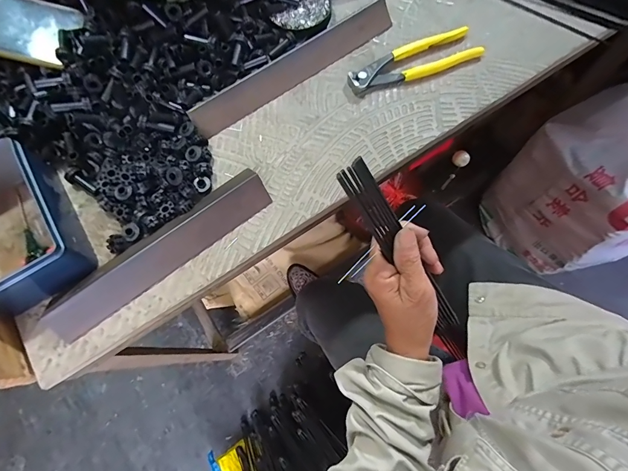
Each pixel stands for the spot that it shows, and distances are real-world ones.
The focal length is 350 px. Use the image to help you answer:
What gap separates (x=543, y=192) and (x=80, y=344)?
1077mm

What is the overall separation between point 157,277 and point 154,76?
0.238 metres

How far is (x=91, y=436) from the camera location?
104.7 cm

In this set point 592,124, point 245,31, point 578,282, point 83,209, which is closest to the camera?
point 83,209

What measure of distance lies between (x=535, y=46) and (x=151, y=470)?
4.283 ft

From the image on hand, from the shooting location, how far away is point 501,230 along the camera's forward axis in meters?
1.167

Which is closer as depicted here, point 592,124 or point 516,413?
point 516,413

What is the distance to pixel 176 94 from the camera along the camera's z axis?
41.8 cm

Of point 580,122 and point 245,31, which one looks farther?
point 580,122

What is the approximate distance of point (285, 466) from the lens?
91.2 cm

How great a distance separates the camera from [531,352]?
16.32 inches

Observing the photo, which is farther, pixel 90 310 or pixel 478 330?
pixel 478 330

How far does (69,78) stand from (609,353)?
26.14 inches

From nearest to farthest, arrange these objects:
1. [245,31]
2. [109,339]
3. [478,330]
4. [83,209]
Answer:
[109,339]
[83,209]
[245,31]
[478,330]

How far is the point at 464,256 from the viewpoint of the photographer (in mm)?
546

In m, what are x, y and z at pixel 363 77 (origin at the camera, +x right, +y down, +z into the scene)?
(0.058, -0.186, 0.416)

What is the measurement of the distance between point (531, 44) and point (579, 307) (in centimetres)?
34.2

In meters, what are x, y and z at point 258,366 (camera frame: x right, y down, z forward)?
(-0.176, 0.409, 1.090)

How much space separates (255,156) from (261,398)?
0.896m

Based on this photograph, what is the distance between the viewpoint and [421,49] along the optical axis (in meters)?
0.438

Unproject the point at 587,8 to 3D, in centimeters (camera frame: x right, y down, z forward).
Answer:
(34.7, -29.0, 46.1)

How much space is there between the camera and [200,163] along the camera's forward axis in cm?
37.5

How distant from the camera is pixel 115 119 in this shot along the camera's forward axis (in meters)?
0.392
